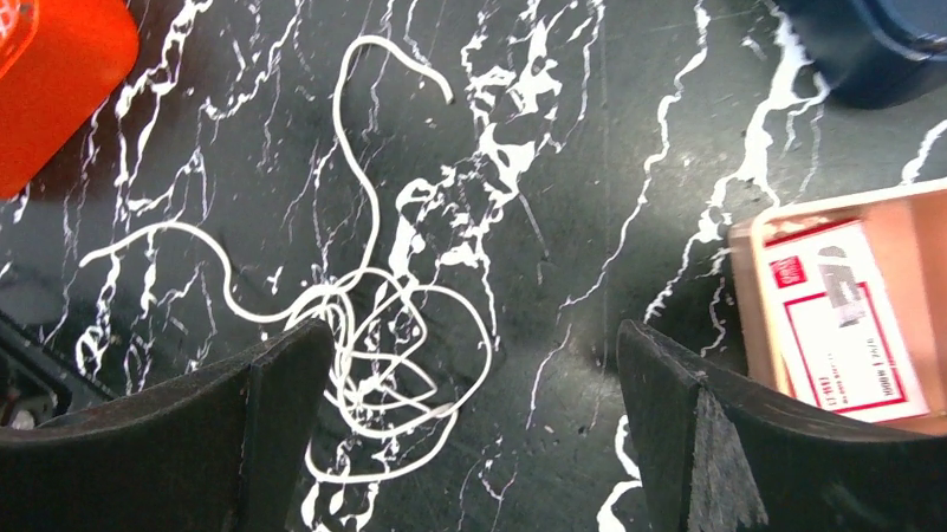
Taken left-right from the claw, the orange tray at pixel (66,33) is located 225 mm to the left.
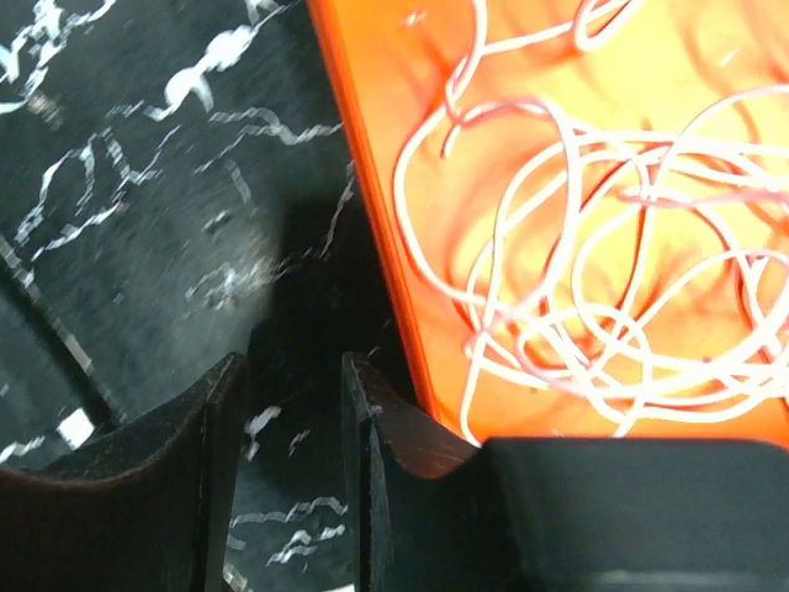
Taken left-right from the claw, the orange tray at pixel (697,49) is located 105 mm to the right.
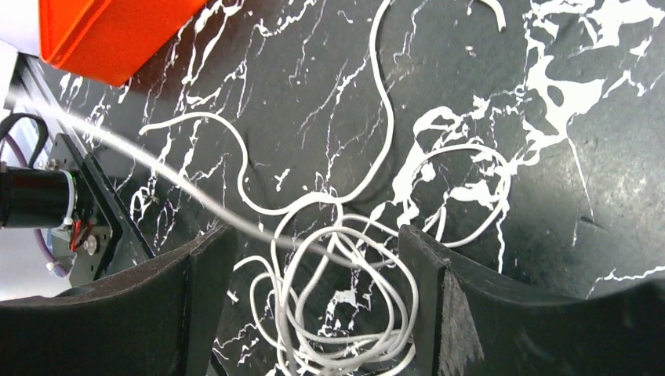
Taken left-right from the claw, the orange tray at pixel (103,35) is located 179 mm to the left.
